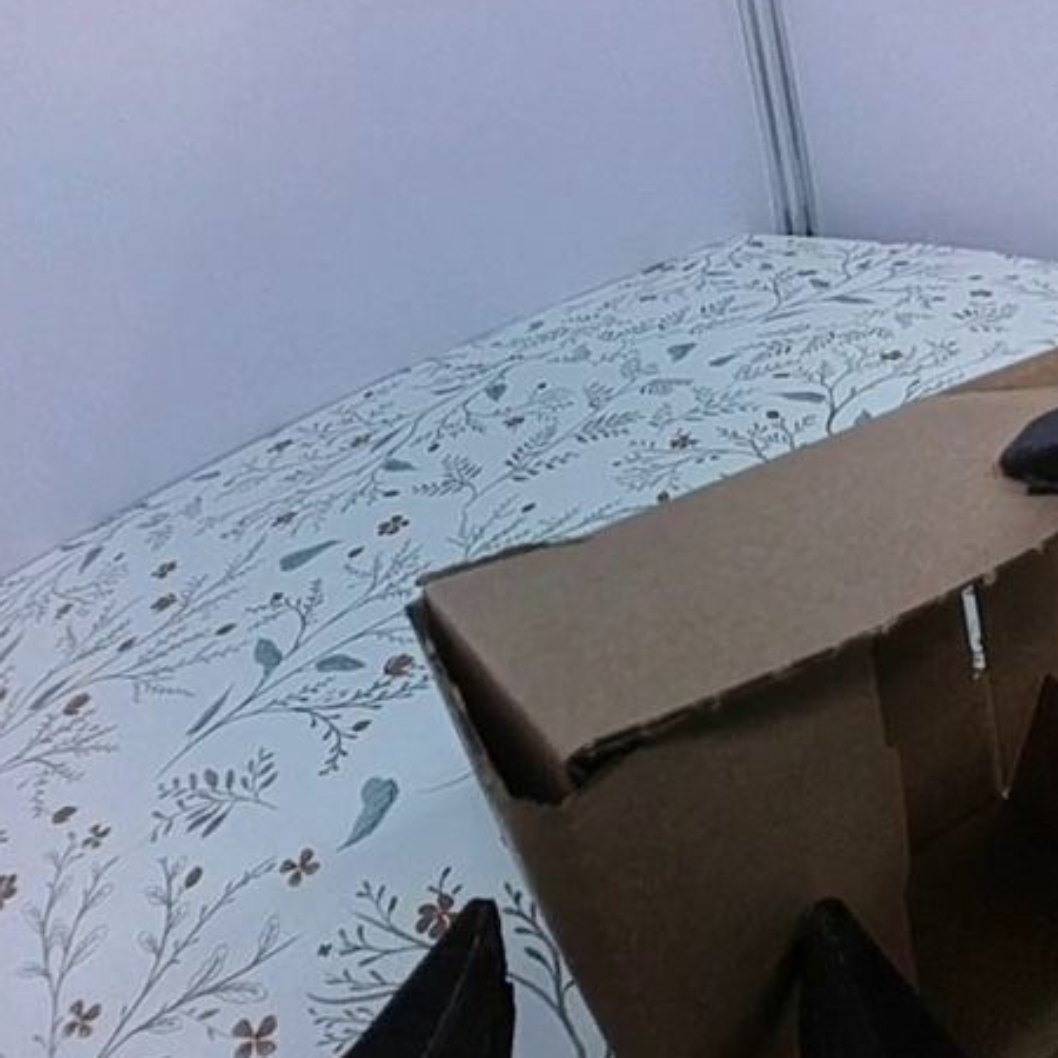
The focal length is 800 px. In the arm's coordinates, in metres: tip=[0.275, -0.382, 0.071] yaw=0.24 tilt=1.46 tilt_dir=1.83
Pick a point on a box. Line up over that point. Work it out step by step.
Box: pixel (741, 706)
Where the gripper would land: (651, 937)
Error right in the picture ≈ 0.015 m
Error up in the picture ≈ 0.007 m
Picture right, in the arm's axes = (cos(yaw), sin(yaw)) = (cos(0.24), sin(0.24)) = (0.971, 0.238)
Picture up, in the arm's axes = (-sin(yaw), cos(yaw)) = (-0.238, 0.971)
Move = error right × picture right + error up × picture up = 0.015 × (0.971, 0.238) + 0.007 × (-0.238, 0.971) = (0.013, 0.010) m
Goal = tip + move = (0.275, -0.382) + (0.013, 0.010) = (0.288, -0.372) m
Length of the move = √(0.013² + 0.010²) = 0.016 m
Lined up before the move (within 0.02 m)? 0.016 < 0.02, so yes
